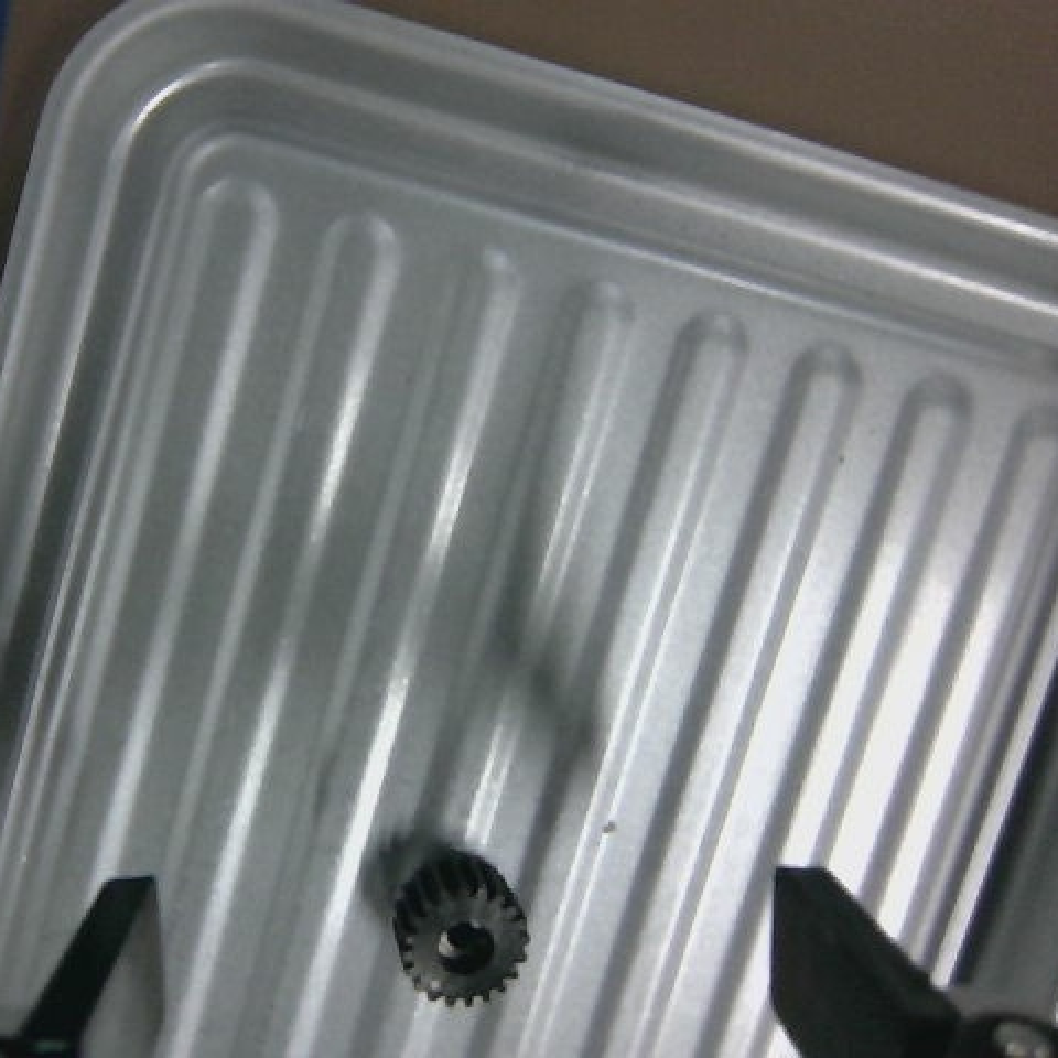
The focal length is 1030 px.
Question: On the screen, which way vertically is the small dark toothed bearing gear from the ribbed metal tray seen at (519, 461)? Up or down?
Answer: down

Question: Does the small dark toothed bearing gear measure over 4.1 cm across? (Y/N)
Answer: N

